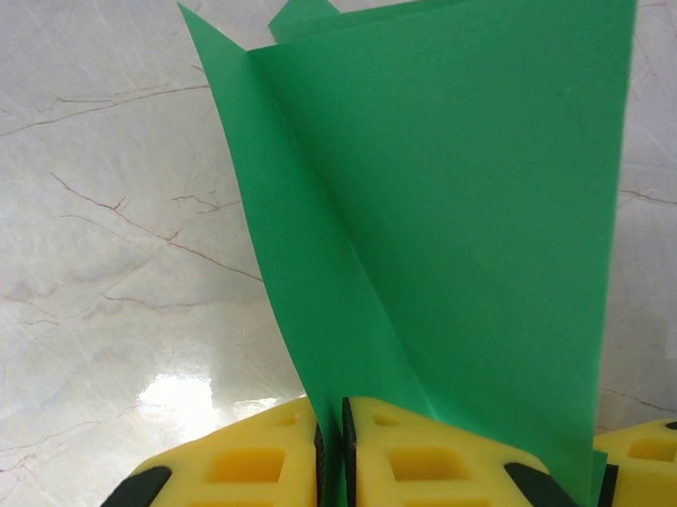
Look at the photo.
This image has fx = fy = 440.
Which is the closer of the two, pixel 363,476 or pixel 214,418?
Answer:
pixel 363,476
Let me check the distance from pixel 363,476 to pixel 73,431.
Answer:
0.092 meters
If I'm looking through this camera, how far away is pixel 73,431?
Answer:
0.114 meters
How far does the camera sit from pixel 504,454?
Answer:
0.065 meters
